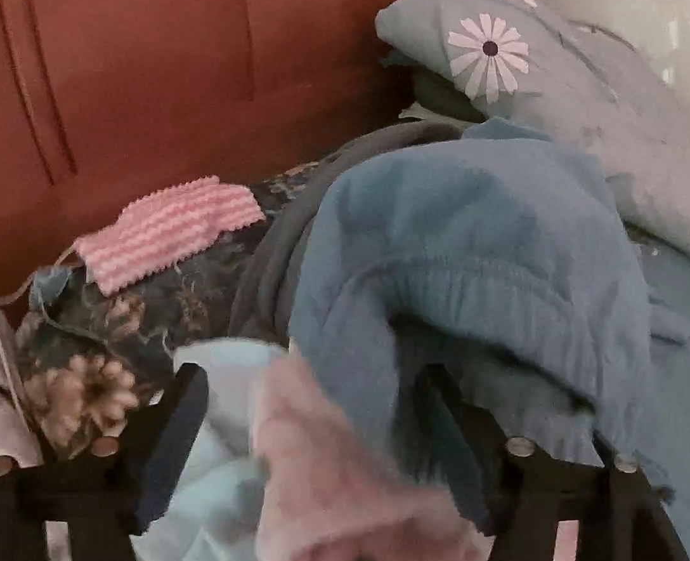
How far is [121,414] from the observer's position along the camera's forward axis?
0.817ft

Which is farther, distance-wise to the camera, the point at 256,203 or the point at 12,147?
the point at 256,203

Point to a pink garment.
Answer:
(352, 504)

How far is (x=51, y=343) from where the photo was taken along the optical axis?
28.6 centimetres

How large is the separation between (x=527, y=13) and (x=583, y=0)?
3.671 feet

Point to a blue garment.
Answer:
[479,250]

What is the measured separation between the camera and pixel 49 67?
9.73 inches

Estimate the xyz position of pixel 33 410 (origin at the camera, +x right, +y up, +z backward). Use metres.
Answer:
(-0.256, -0.114, -0.235)

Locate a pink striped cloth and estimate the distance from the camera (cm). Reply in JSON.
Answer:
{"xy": [175, 231], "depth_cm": 38.5}

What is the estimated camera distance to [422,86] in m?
0.58

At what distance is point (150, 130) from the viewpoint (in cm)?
37.0

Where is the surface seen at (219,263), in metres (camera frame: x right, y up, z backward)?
(-0.129, 0.017, -0.385)

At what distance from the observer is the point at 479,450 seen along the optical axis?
3.02 inches

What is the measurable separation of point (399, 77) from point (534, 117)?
0.978 feet

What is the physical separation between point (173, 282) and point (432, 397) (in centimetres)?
32.8

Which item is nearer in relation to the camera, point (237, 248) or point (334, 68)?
point (237, 248)

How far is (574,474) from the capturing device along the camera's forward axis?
0.07 meters

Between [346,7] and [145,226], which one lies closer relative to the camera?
[145,226]

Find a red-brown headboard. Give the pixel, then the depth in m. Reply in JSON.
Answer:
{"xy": [143, 41], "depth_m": 0.310}

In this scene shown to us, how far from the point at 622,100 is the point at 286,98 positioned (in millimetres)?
684

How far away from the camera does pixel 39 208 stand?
30.5cm
